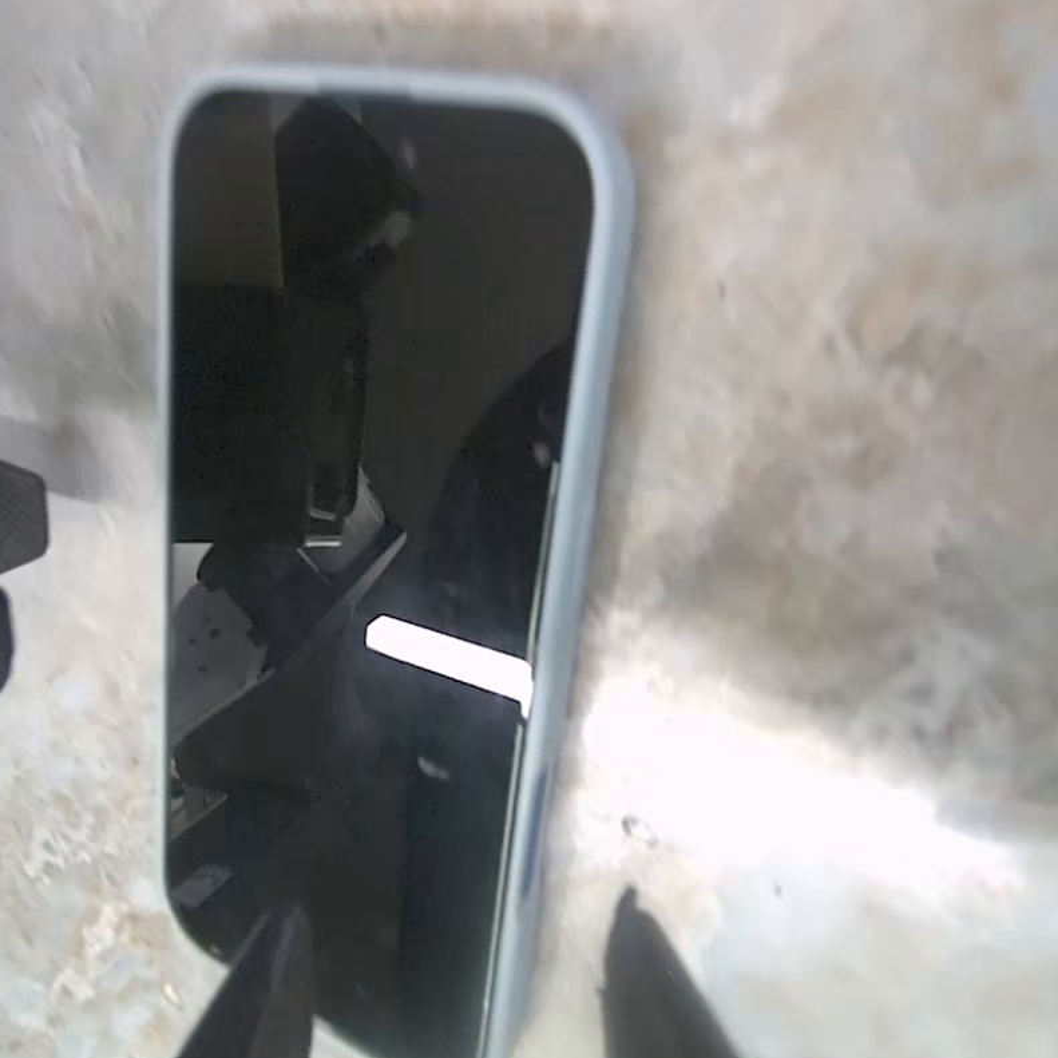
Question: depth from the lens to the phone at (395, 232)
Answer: about 0.123 m

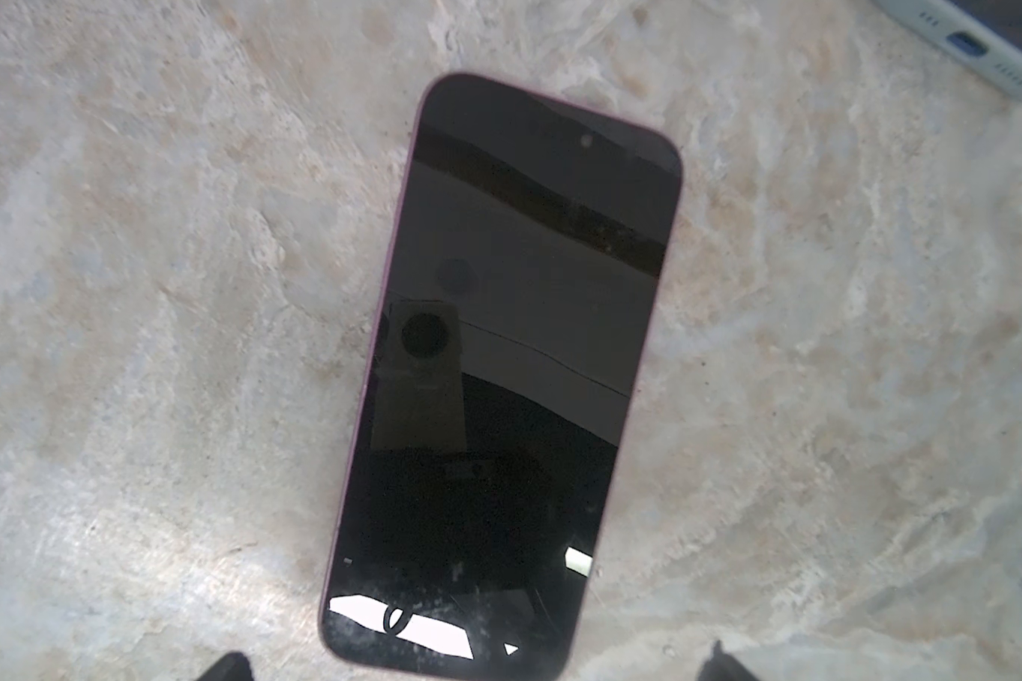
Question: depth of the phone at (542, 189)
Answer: about 0.134 m

